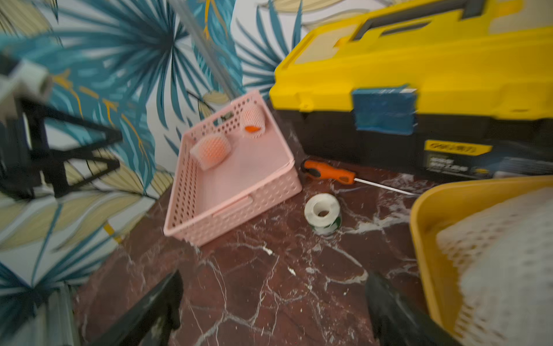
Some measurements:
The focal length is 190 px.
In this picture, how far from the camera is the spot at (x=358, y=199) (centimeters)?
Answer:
It's roughly 32.1 cm from the lens.
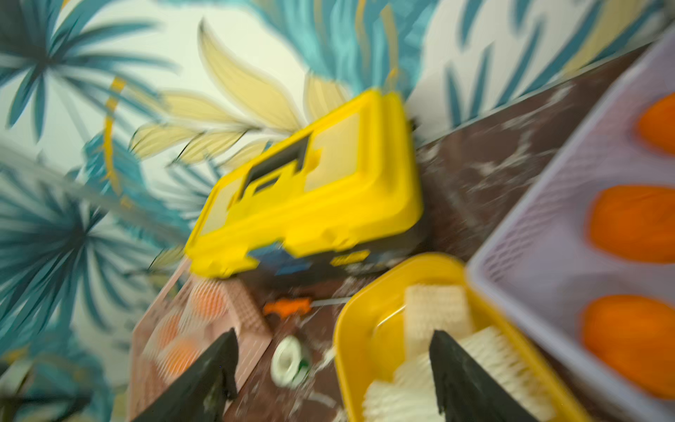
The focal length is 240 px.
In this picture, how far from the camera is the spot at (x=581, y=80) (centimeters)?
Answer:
It's roughly 32.6 cm from the lens.
